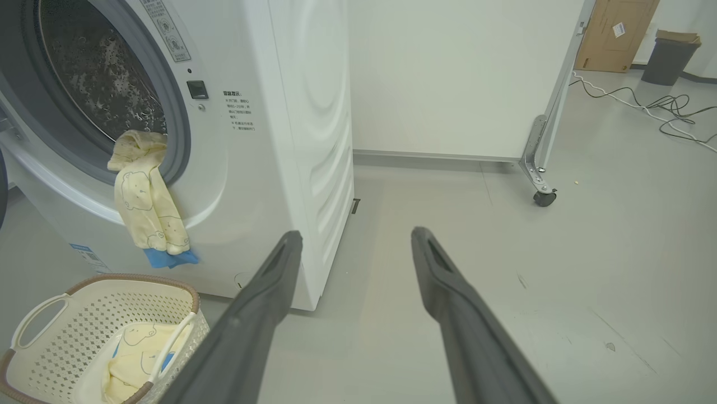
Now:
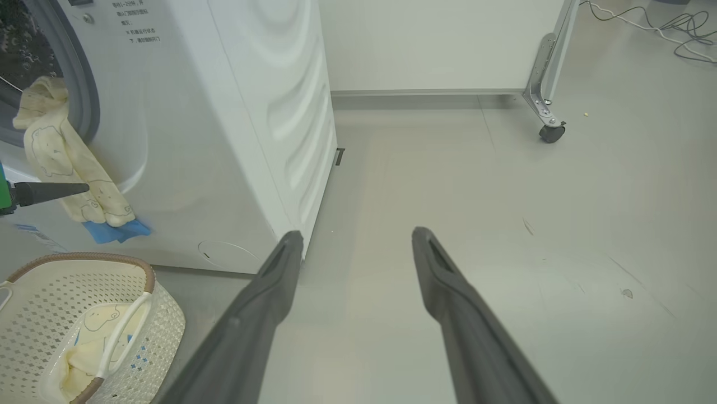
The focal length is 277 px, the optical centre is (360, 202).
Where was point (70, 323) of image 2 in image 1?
[107, 337]
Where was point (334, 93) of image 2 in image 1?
[355, 151]
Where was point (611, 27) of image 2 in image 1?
[603, 104]
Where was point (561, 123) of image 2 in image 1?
[552, 190]
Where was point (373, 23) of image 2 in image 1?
[391, 99]
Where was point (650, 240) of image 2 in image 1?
[632, 300]
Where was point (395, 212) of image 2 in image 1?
[402, 260]
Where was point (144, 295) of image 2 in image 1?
[191, 315]
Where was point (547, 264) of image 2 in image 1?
[538, 316]
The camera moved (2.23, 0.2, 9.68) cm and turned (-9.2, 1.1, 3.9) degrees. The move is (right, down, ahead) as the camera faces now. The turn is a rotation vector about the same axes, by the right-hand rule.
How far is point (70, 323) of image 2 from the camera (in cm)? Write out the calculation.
Match in image 1: (107, 337)
Lens distortion: too large to triangulate
Estimated depth: about 49.3 cm
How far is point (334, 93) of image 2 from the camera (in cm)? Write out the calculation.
Match in image 1: (355, 151)
Lens distortion: small
Corrected for the turn = (355, 151) rotated by (9.2, -1.1, -3.9) degrees = (344, 104)
Shift in y = 104 - 93 = 11 px
Pixels from centre = 104 - 202 = -98 px
Depth = (focal length * move down - pixels from centre * move ahead) / shift = (277 * 0.2 - (-98) * 9.68) / 11 = (55.4 - (-948.64)) / 11 = 1004.04 / 11 = 91.3 cm
